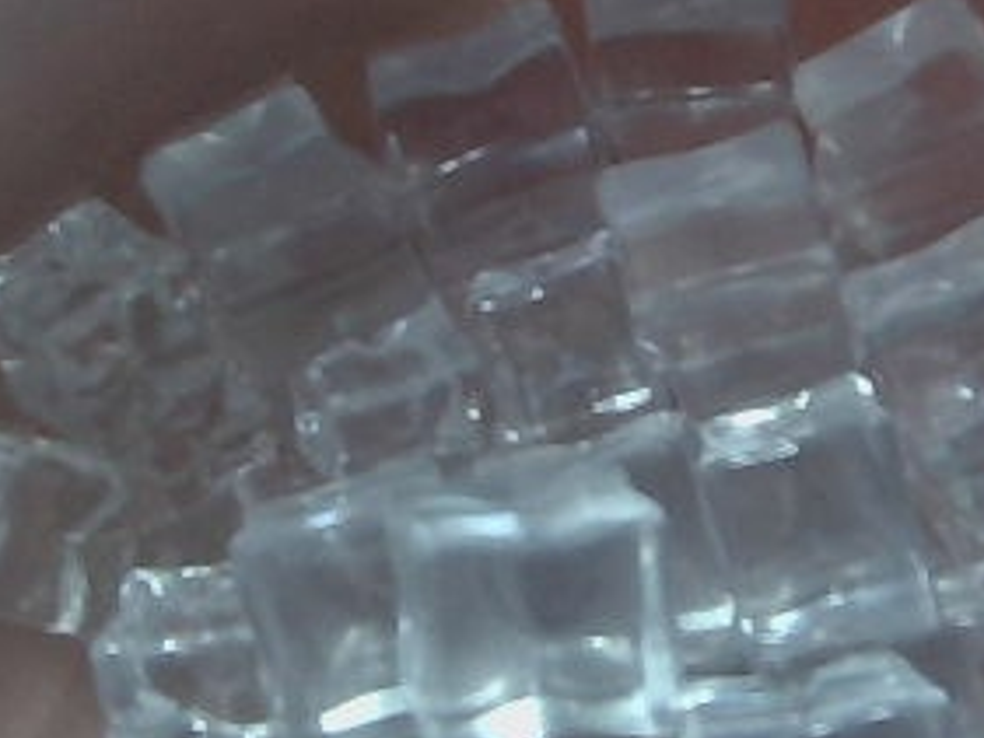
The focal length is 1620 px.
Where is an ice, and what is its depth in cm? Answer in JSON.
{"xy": [922, 117], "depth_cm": 17.7}
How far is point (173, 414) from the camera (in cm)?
18.1
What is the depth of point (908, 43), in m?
0.178
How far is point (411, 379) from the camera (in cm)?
18.3
